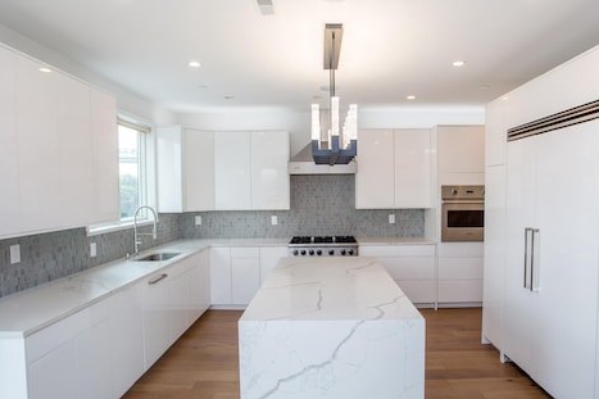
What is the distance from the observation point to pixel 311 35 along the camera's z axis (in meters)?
2.65

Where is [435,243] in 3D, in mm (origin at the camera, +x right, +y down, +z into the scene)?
(1694, 544, 4585)

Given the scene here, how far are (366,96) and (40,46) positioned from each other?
3037mm

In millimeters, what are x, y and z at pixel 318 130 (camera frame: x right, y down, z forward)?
(138, -466, 2591)

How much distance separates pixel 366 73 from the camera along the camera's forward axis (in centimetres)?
351

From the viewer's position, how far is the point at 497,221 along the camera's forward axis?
3186 millimetres

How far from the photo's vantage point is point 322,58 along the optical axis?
3.11m

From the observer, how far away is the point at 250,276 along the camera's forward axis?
4711 mm

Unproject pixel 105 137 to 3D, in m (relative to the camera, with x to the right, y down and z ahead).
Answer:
(-1.44, -0.45, 2.97)

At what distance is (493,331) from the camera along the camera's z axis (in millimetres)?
3299

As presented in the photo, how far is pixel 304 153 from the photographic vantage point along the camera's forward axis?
16.0ft

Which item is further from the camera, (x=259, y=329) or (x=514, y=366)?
(x=514, y=366)

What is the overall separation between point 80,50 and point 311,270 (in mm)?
2407

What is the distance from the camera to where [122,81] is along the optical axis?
3854 mm

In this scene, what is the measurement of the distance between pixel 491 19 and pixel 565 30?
1.93ft

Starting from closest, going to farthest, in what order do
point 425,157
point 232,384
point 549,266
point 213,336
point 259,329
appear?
point 259,329 → point 549,266 → point 232,384 → point 213,336 → point 425,157

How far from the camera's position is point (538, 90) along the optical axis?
2592 mm

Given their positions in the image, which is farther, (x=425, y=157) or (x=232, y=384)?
(x=425, y=157)

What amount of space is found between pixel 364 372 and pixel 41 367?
158cm

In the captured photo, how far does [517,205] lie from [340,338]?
1925 mm

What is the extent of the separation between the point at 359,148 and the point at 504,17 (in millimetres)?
2615

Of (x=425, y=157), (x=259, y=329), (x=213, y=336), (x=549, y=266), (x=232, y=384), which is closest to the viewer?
(x=259, y=329)

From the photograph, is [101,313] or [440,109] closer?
[101,313]
